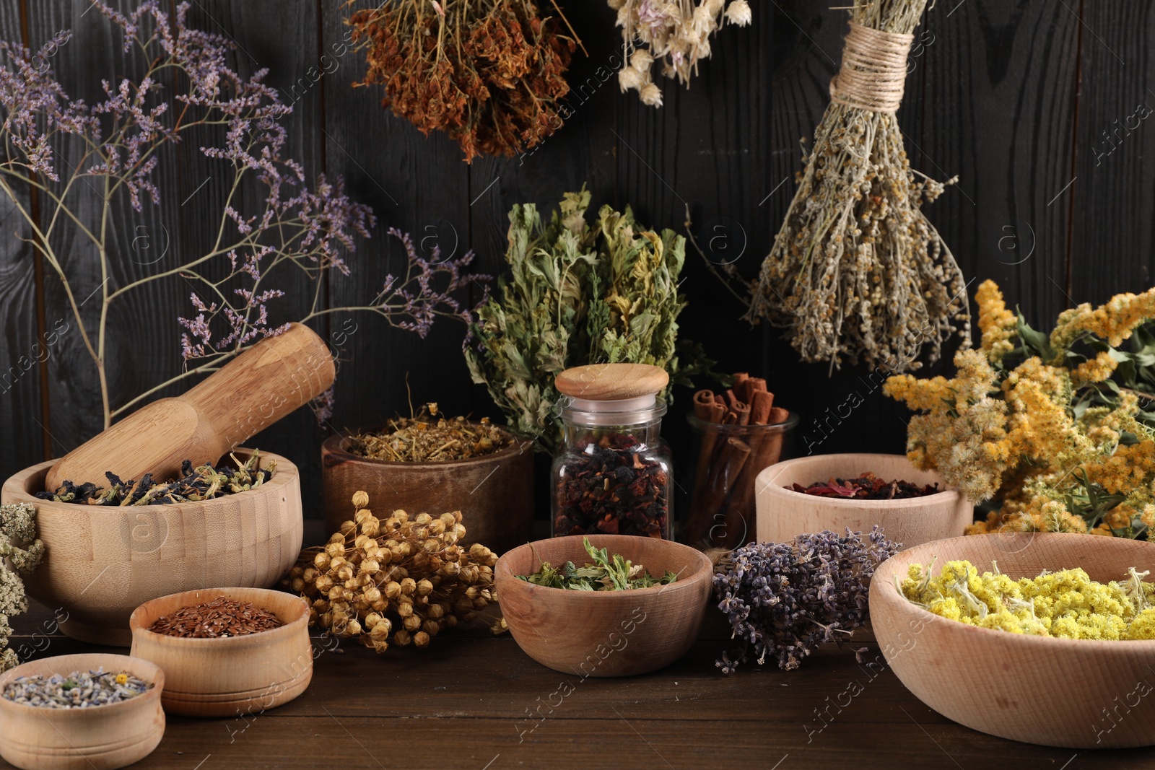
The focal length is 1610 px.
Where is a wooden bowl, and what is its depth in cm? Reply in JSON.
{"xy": [856, 513], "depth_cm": 87.7}
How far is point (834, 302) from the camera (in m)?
0.98
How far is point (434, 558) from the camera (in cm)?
87.0
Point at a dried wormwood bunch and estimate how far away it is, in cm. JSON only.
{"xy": [579, 309], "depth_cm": 98.3}
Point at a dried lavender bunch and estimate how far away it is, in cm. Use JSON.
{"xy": [797, 592], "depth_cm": 82.2}
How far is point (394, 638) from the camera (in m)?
0.86
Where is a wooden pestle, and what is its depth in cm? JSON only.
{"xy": [207, 413], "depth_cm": 89.8}
